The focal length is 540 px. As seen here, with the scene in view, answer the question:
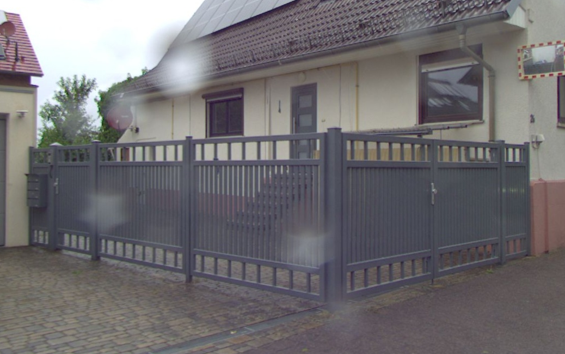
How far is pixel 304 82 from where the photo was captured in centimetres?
1237

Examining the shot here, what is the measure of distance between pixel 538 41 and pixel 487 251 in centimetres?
316

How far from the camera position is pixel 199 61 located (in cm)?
1613

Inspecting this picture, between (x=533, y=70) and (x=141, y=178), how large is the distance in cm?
615

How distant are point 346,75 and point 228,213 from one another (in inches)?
243

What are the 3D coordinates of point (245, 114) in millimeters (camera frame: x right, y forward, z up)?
(-971, 13994, 1570)

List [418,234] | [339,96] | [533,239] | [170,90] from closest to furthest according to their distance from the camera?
[418,234], [533,239], [339,96], [170,90]

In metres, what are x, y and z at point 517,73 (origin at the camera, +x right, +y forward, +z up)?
(3.69, 8.80, 1.58)

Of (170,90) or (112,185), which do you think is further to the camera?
(170,90)

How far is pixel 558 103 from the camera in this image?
939cm

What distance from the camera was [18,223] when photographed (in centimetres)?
901

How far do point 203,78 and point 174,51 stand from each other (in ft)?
20.1

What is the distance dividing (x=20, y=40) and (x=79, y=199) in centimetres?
2495

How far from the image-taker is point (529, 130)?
28.5 feet

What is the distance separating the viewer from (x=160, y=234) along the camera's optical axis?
6957 mm

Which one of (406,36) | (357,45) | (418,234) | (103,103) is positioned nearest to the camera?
(418,234)

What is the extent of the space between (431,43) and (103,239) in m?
6.52

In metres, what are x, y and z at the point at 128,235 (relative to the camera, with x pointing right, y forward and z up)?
(-2.13, 7.36, -0.79)

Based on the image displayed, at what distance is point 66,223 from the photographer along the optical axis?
838 cm

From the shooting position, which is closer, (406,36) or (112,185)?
(112,185)

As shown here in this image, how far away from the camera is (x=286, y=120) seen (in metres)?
12.9

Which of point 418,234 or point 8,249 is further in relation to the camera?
point 8,249

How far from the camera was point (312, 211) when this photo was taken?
17.8 ft
